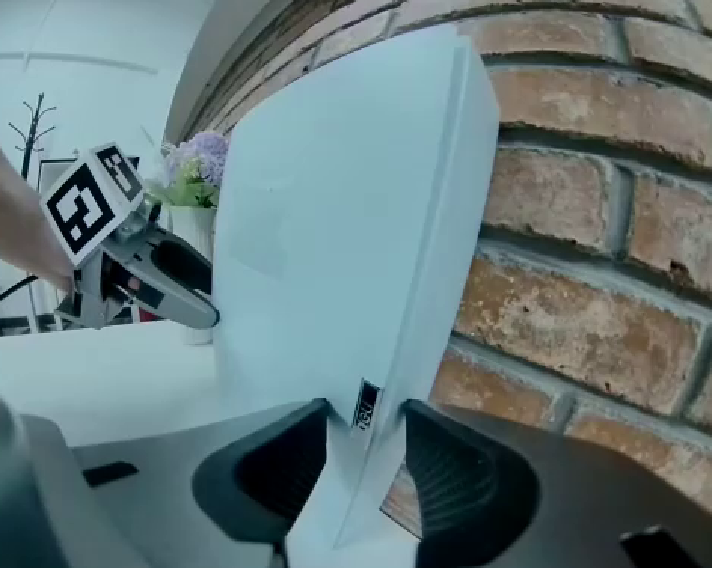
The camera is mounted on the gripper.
Going by depth from the camera, is point <454, 363> the nearer one relative to point <299, 415>? (Y/N) N
Please give distance of point <379, 217> from point <189, 280>. Give it in centimeters. No need to be exact. 26
Determine the distance from point <421, 180> to point <454, 363>. Give it in centimeters. No need to be exact. 11
Distance from camera to point <193, 282> minus distance to point <379, 217>: what is it? Give it in centimeters. No need to be exact. 16
